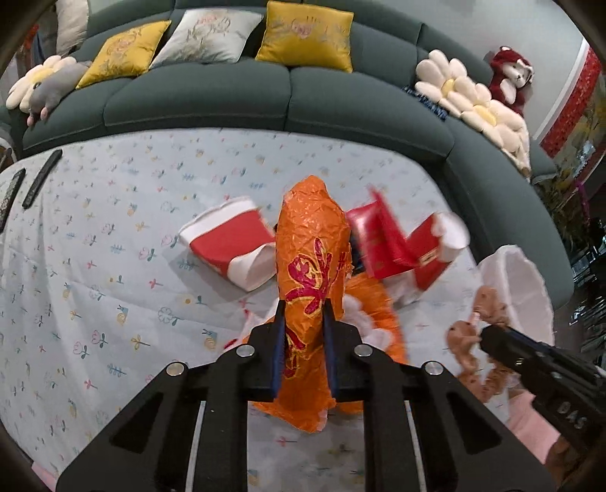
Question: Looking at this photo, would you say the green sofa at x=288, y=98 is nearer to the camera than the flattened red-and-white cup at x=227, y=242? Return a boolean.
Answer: False

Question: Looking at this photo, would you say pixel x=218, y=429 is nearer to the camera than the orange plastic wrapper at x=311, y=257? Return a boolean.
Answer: True

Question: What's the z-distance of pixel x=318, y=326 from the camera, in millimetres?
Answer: It's roughly 99 mm from the lens.

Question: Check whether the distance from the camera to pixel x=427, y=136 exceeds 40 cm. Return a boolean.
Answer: True

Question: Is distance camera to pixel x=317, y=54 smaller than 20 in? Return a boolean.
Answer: False

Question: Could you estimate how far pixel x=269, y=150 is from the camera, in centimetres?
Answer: 33.9 cm.

